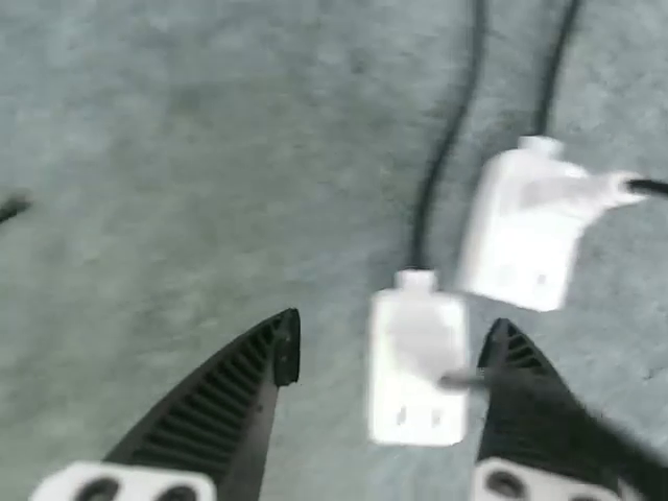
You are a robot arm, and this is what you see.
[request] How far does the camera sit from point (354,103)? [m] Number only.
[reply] 0.166
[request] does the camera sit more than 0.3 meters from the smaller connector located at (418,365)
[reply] no
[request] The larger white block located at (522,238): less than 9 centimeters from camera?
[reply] no
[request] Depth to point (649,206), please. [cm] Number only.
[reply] 18.5
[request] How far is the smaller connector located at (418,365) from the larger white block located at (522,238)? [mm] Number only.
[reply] 58
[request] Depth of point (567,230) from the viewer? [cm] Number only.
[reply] 15.5
